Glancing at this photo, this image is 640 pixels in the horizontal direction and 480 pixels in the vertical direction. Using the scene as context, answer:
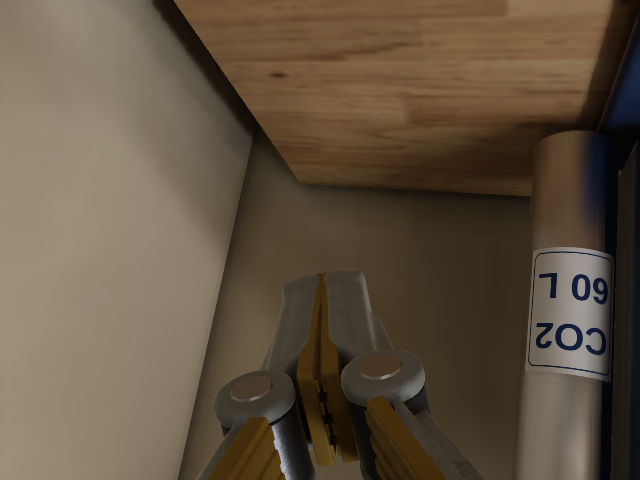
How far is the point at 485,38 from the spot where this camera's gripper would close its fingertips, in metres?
0.255

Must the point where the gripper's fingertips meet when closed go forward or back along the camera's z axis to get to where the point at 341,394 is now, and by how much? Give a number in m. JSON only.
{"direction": "back", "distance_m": 0.043}

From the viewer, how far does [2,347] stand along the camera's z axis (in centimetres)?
35.0

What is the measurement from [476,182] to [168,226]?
280mm

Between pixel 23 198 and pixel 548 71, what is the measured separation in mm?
330

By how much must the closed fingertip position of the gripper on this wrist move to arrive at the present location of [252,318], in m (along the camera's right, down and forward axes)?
(-0.070, 0.052, 0.426)

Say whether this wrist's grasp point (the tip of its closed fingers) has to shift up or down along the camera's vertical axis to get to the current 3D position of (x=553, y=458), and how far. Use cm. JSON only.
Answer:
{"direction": "down", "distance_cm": 10.1}

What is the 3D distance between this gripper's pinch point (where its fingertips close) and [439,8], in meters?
0.238

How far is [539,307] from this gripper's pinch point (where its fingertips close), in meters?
0.253

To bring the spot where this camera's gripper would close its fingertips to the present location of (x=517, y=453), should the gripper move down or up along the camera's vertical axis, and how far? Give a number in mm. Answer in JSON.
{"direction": "down", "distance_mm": 105}

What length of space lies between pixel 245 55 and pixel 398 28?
0.113 m

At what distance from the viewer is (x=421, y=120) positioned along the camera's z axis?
461mm

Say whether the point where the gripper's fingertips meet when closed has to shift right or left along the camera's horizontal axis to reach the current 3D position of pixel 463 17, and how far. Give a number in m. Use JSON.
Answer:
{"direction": "right", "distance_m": 0.079}

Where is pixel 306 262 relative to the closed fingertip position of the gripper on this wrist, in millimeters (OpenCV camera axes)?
(-16, -3, 431)

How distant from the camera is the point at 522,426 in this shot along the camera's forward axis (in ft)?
1.210

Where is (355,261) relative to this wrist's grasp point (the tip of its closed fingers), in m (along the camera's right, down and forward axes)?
(0.032, -0.005, 0.418)

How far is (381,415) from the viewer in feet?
0.354

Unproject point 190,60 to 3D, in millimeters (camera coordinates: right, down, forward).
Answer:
(-113, -157, 525)

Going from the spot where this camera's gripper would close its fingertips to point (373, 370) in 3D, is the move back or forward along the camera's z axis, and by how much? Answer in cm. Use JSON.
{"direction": "back", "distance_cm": 5.1}

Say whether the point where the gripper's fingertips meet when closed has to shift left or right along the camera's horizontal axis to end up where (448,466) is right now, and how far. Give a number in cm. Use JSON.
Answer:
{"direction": "right", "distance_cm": 1.7}
